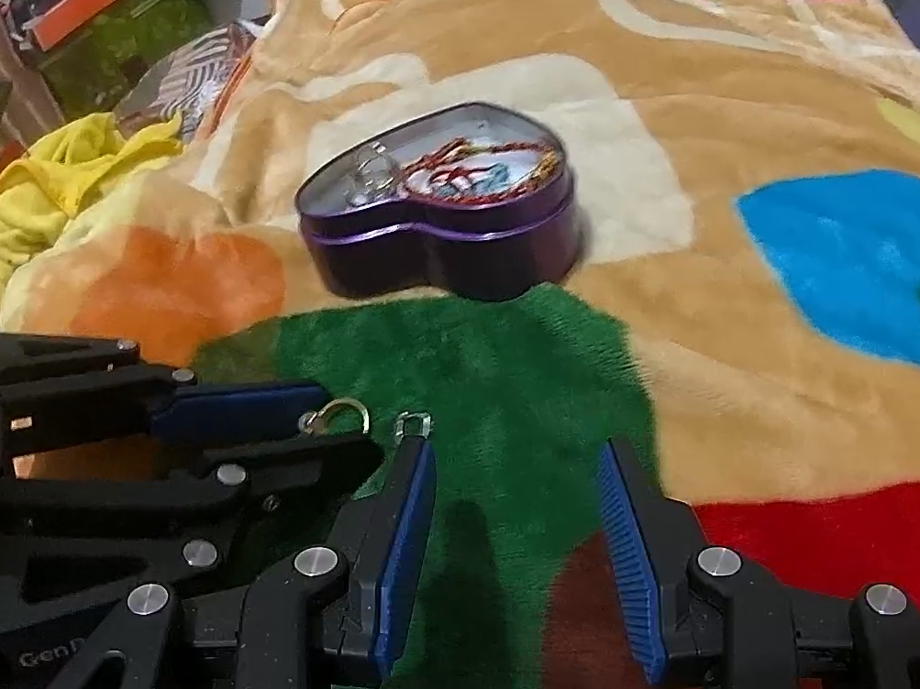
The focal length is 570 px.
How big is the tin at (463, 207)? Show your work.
True span ≈ 9.4 cm
Opposite edges: (311, 256), (574, 173)
Span in the image = √((574 - 311)² + (256 - 173)²) = 276 px
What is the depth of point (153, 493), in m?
0.100
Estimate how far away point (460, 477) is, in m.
0.142
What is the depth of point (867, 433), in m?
0.121
